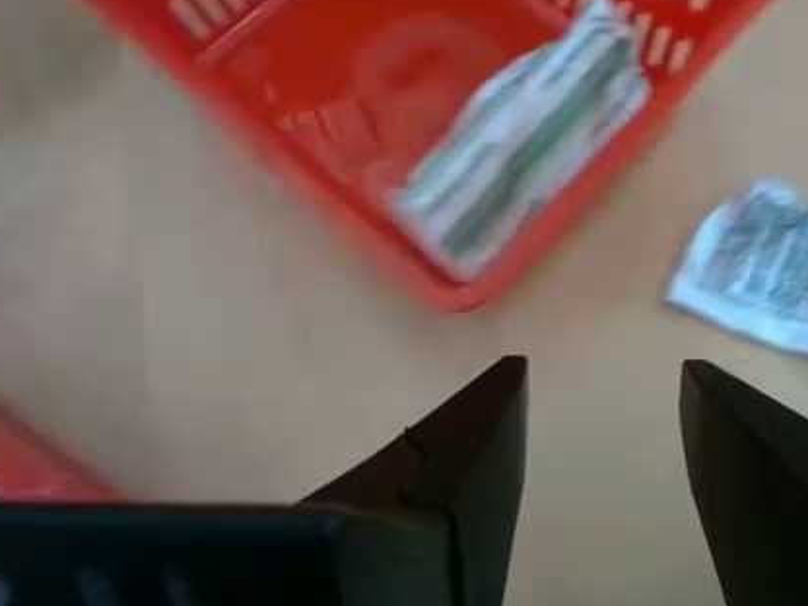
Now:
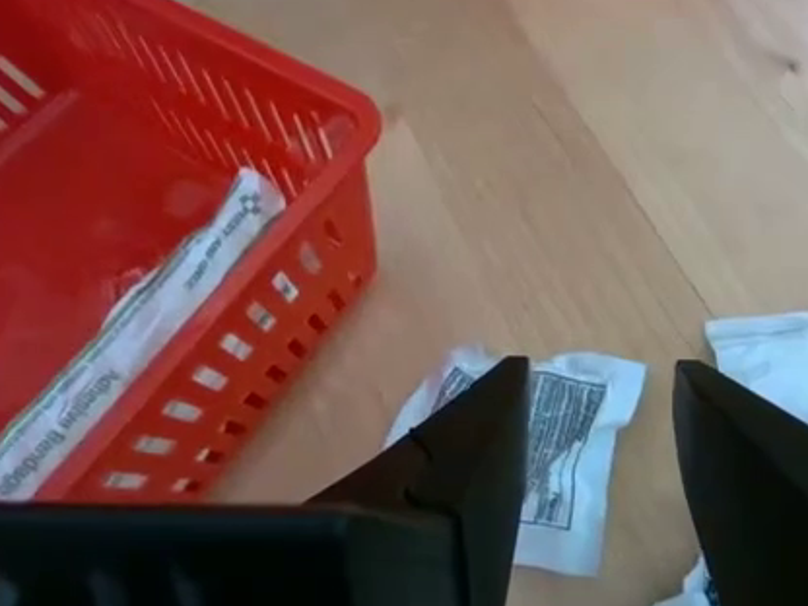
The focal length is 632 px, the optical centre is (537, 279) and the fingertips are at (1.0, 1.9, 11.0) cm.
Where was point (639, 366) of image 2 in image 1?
out of view
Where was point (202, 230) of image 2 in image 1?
[560, 40]
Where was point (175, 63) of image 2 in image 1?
out of view
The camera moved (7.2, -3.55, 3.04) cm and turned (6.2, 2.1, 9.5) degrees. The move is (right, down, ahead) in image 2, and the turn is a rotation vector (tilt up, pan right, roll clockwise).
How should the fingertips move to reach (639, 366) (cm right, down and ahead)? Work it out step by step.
Match in image 1: out of view, so can't triangulate
Estimated depth ≈ 14.5 cm
Right of the camera = (x - centre x) · depth / focal length = (639 - 537) · 14.5 / 632 = 2.3 cm
Down from the camera = (y - centre y) · depth / focal length = (366 - 279) · 14.5 / 632 = 2.0 cm
From the fingertips = (right, down, depth) - fingertips = (2.3, 2.0, 14.5) - (1.0, 1.9, 11.0) = (1.3, 0.1, 3.5) cm
Between the fingers? no
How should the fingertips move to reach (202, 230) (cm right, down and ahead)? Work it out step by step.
Match in image 1: (560, 40)
Lens distortion: small
Without the rotation = (560, 40) rotated by (-6.2, -2.1, -9.5) degrees = (504, 116)
Parallax in x = 504 - 202 = 302 px
Pixels from centre = 504 - 537 = -33 px
Depth = (focal length · move right - pixels from centre · move ahead) / parallax = (632 · 7.2 - (-33) · 3.04) / 302 = (4550.4 - (-100.32)) / 302 = 4650.72 / 302 = 15.4 cm
Right of the camera = (x - centre x) · depth / focal length = (202 - 537) · 15.4 / 632 = -8.2 cm
Down from the camera = (y - centre y) · depth / focal length = (230 - 279) · 15.4 / 632 = -1.2 cm
From the fingertips = (right, down, depth) - fingertips = (-8.2, -1.2, 15.4) - (1.0, 1.9, 11.0) = (-9.2, -3.1, 4.4) cm
Between the fingers? no
